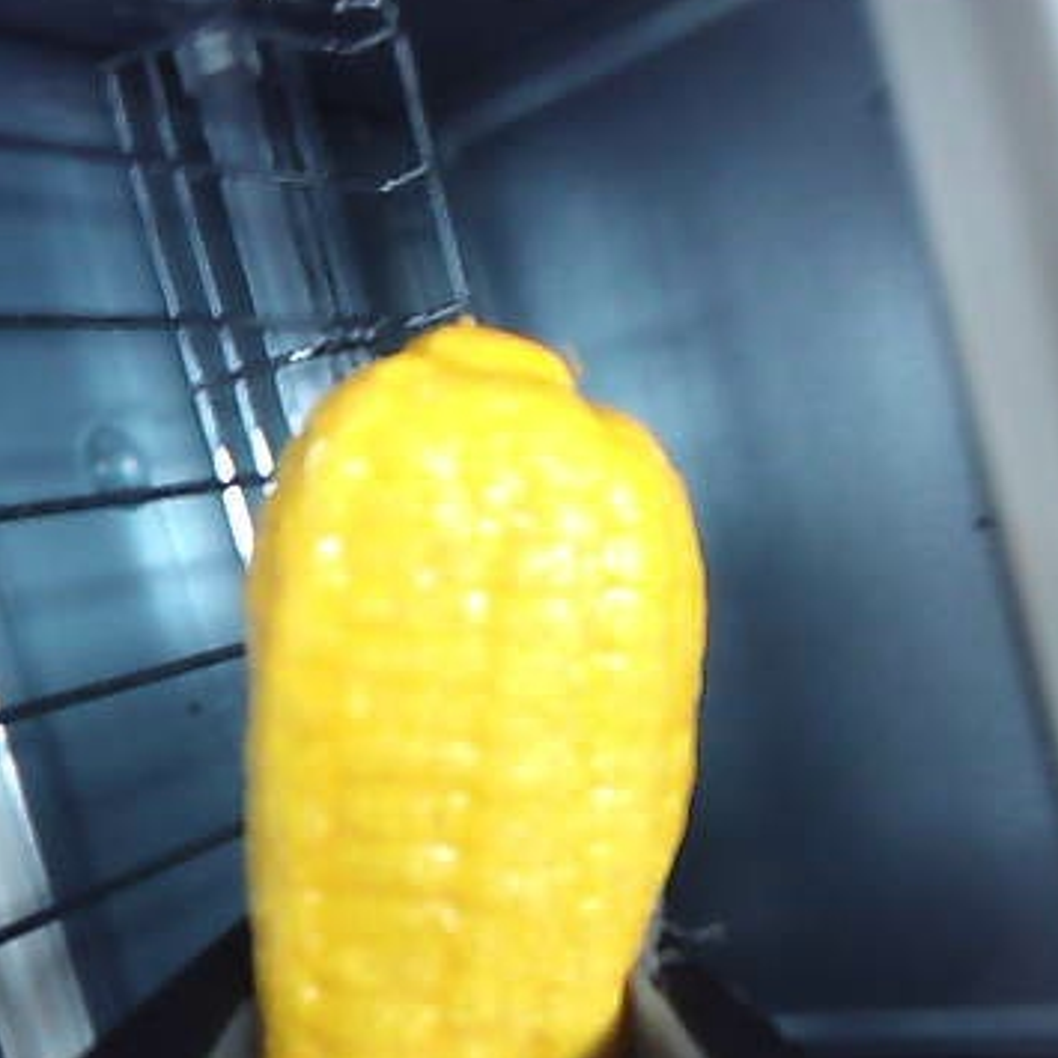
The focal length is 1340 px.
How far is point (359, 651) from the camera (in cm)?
9.9
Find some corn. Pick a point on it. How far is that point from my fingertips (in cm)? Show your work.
Where the fingertips would meet: pixel (445, 949), depth ≈ 13.4 cm
Corn: pixel (478, 618), depth ≈ 9.8 cm
Forward = object depth - fingertip depth = 9.8 - 13.4 = -3.6 cm
Right of the fingertips ≈ 0.2 cm
Down from the fingertips ≈ -3.1 cm
Distance = sqrt(forward^2 + right^2 + down^2) = sqrt((-3.6)^2 + 0.2^2 + (-3.1)^2) = 4.8 cm
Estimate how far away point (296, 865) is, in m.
0.103
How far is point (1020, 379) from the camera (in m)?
0.113
